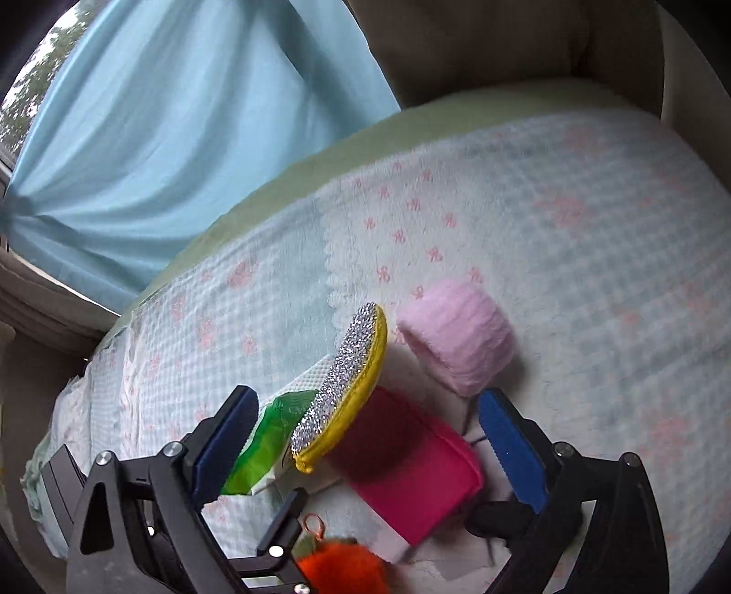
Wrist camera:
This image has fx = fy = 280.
the spot at pixel [316, 182] depth (from camera): 13 inches.
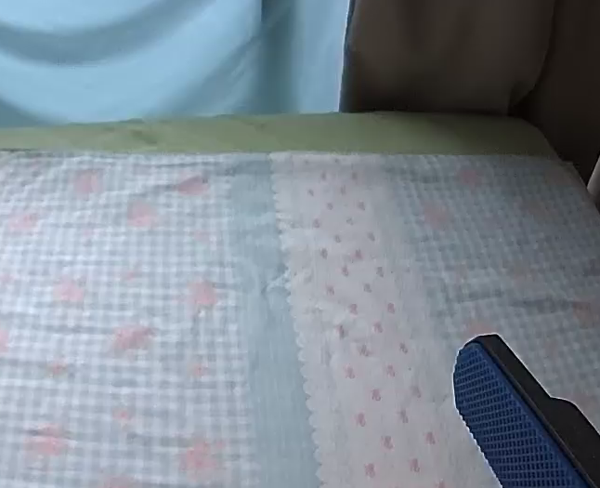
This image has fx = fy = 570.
the spot at pixel [235, 97] depth (from camera): 47 inches.
